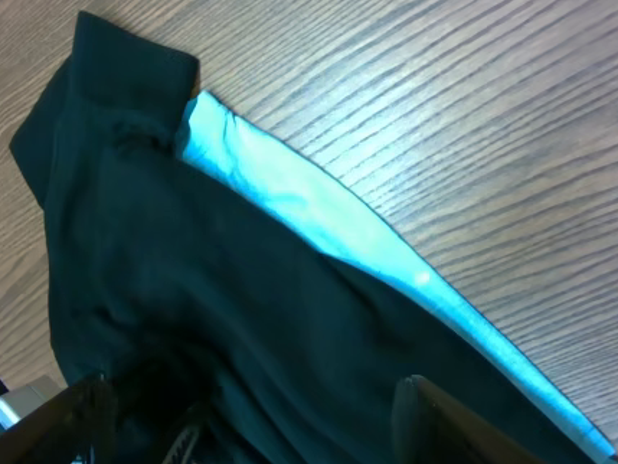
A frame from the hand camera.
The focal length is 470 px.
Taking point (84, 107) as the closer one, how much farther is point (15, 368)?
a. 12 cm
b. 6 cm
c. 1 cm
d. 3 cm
b
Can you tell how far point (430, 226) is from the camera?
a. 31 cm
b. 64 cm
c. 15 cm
a
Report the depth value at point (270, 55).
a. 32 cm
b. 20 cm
a
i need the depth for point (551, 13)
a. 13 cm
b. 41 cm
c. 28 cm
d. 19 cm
c
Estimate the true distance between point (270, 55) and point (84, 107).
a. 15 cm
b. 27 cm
a
